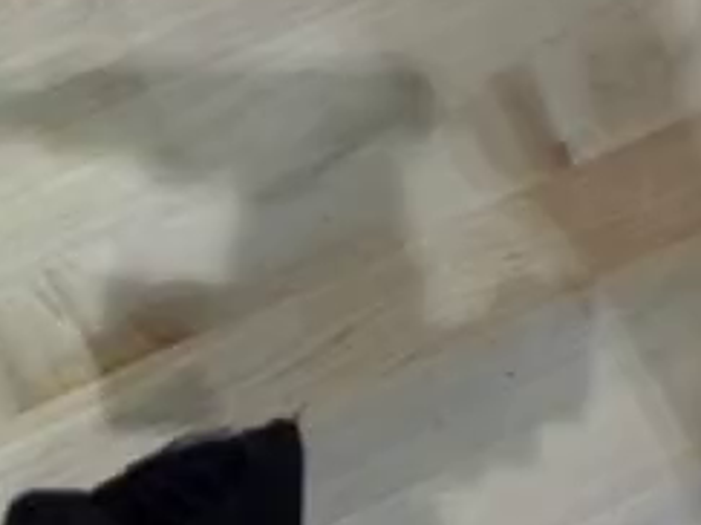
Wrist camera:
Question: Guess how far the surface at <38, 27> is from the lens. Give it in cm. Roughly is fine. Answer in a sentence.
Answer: The distance from the camera to the surface at <38, 27> is 39 centimetres.

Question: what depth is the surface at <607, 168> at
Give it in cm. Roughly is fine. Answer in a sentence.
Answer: From where the picture was taken, the surface at <607, 168> is about 43 centimetres away.

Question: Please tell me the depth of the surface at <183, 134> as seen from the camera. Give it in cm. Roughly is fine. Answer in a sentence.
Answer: Looking through the camera, the surface at <183, 134> is about 40 centimetres away.

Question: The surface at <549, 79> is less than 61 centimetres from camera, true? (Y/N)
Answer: Y

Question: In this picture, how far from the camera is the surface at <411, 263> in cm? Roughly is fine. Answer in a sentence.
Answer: The photo places the surface at <411, 263> at a depth of 42 centimetres.

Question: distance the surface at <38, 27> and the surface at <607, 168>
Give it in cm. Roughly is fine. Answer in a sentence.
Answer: The Euclidean distance from the surface at <38, 27> to the surface at <607, 168> measures 23 centimetres.

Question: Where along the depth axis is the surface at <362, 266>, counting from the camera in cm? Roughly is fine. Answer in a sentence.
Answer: As far as I can tell, the surface at <362, 266> is 42 centimetres from the camera.

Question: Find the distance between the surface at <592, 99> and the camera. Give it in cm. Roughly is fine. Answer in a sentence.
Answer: As far as I can tell, the surface at <592, 99> is 43 centimetres from the camera.

